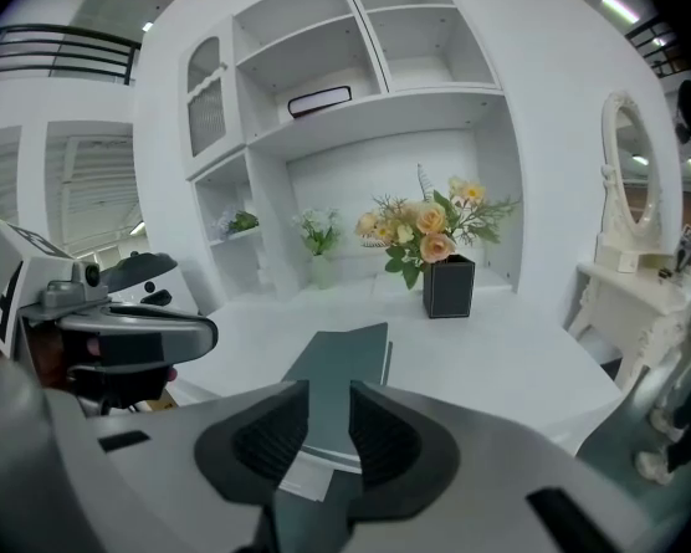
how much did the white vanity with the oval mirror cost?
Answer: i can't tell what it cost from a photo.
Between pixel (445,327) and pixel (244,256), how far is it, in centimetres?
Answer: 80.3 centimetres
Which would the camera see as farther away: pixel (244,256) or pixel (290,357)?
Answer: Pixel (244,256)
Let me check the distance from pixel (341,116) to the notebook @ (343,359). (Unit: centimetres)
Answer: 57.5 centimetres
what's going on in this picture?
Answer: a gripper is reaching towards a dark teal folder or book on a white desk with shelves and artificial-looking flowers, and there's a white vanity with a mirror off to the right.
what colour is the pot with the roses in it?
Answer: the pot is black.
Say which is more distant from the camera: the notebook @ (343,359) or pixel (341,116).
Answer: Pixel (341,116)
